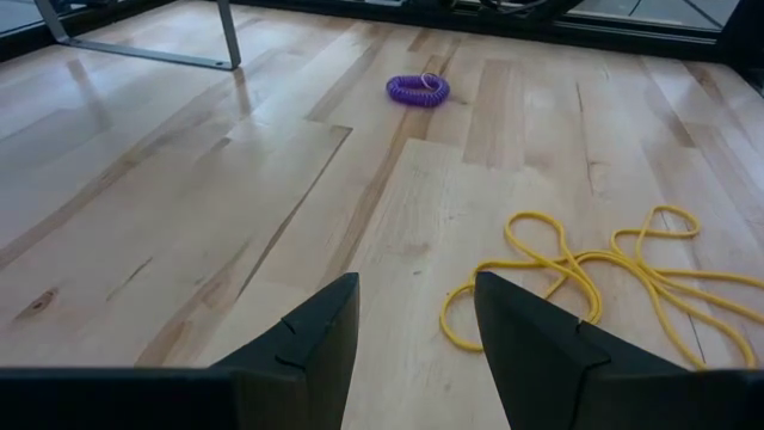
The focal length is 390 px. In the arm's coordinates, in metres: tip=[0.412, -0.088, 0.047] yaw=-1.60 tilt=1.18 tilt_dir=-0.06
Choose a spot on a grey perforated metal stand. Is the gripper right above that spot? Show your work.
Grey perforated metal stand: pixel (184, 59)
Where the gripper would land: (401, 389)
Error right in the image ≈ -0.213 m
Error up in the image ≈ 0.335 m
Image right, in the arm's axes = (cos(yaw), sin(yaw)) = (cos(-1.60), sin(-1.60)) = (-0.029, -1.000)
Image up, in the arm's axes = (-sin(yaw), cos(yaw)) = (1.000, -0.029)
Move = error right * image right + error up * image up = -0.213 * (-0.029, -1.000) + 0.335 * (1.000, -0.029) = (0.341, 0.203) m
New position = tip + move = (0.412, -0.088) + (0.341, 0.203) = (0.753, 0.115) m
Length of the move = sqrt(0.341^2 + 0.203^2) = 0.397 m
Lined up (within 0.02 m)? 0.397 >= 0.02, so no
